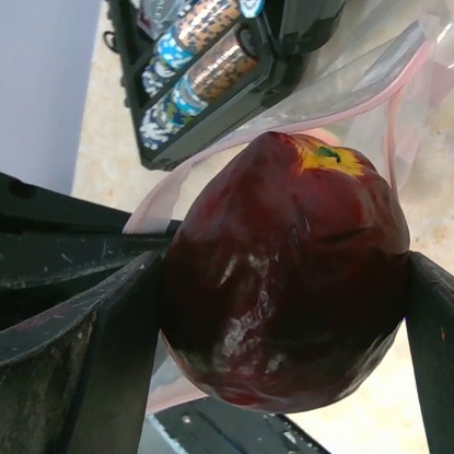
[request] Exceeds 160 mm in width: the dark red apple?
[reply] No.
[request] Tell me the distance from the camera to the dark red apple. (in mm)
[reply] 113
